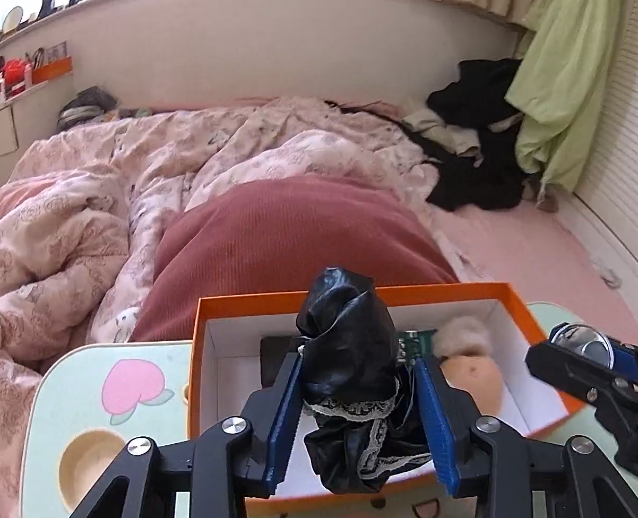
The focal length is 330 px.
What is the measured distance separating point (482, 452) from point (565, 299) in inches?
27.19

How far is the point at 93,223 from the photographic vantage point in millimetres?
378

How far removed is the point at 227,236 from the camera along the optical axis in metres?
0.29

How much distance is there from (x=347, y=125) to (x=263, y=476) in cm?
93.4

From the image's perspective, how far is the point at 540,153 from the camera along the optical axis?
0.75 metres

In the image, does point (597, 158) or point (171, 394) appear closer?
point (171, 394)

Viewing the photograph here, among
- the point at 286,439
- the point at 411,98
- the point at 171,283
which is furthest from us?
the point at 411,98

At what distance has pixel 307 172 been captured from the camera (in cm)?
47.5

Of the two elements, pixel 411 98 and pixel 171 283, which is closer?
pixel 171 283

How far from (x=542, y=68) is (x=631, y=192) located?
1.381ft

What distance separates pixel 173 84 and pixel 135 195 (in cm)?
68.5

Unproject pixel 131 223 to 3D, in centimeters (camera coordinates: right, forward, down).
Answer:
(-32.2, 49.1, -6.5)

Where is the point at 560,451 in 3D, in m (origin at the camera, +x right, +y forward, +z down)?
(0.062, 0.056, 0.050)

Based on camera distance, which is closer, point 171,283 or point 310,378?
point 310,378

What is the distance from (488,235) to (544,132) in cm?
37.1

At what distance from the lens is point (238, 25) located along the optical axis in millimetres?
885

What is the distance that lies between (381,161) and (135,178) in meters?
0.49

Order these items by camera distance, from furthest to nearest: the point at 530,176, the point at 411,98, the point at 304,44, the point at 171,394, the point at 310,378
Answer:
the point at 411,98 → the point at 304,44 → the point at 530,176 → the point at 171,394 → the point at 310,378

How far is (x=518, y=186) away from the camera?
0.86 meters

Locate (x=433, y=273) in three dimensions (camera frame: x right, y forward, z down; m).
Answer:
(0.106, 0.292, 0.012)

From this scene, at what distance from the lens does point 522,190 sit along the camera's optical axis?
862 millimetres

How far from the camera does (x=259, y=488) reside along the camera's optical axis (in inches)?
2.42

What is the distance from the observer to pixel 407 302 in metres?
0.22
